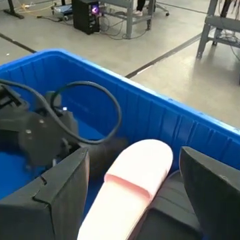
Is the pink slide @ (136, 177) more distant from the camera than 0.2 m?
Yes
Is the surface at (238, 63) more distant from the camera than 7 m?
No
Is the surface at (25, 28) more distant from the camera than 9 m?
No
Is the surface at (70, 23) more distant from the camera than 2 m?
Yes
Is the surface at (133, 23) more distant from the camera than 9 m?
No
Is the surface at (65, 35) more distant from the camera than 7.1 m?
No
